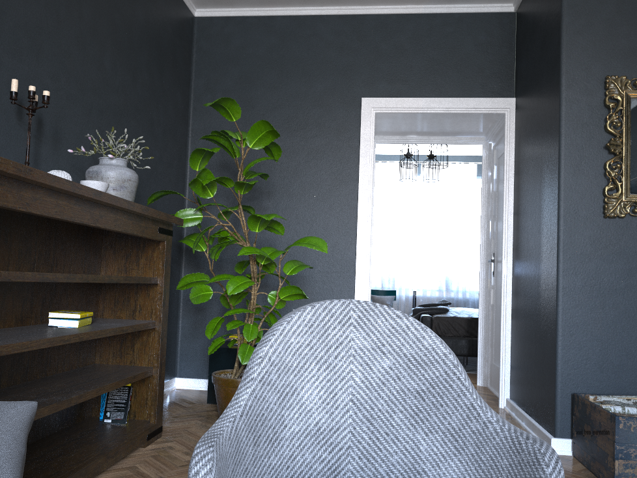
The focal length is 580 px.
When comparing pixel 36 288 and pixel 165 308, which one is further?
pixel 165 308

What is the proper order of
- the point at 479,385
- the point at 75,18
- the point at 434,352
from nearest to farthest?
1. the point at 434,352
2. the point at 75,18
3. the point at 479,385

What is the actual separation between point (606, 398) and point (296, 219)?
97.1 inches

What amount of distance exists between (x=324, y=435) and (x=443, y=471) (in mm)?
255

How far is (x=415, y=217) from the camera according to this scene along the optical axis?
891 cm

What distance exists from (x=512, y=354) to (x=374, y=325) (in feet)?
10.4

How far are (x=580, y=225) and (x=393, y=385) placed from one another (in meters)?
2.29

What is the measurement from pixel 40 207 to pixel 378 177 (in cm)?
734

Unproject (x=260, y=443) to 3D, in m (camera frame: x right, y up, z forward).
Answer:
(-0.11, -0.40, 1.11)

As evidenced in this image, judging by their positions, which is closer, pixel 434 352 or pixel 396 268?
pixel 434 352

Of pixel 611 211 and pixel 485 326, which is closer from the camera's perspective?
pixel 611 211

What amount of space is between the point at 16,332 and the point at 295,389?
1.49m

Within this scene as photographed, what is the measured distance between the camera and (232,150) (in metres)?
3.44

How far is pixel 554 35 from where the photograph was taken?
3353 millimetres

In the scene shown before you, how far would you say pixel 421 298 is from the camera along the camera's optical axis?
345 inches

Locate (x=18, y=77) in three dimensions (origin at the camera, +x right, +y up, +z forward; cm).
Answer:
(-127, 69, 246)

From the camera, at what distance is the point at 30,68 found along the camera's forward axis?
255cm

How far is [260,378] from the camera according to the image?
3.69 feet

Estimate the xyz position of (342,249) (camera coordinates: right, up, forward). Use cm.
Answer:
(18, -8, 439)

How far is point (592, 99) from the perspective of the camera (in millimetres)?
3170

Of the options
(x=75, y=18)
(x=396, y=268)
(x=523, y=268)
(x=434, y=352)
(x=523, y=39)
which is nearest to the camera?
(x=434, y=352)

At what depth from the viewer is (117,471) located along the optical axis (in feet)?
8.12

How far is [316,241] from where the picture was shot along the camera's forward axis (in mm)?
3129
